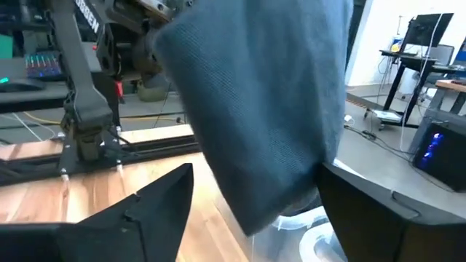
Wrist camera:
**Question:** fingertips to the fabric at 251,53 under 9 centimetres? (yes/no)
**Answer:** yes

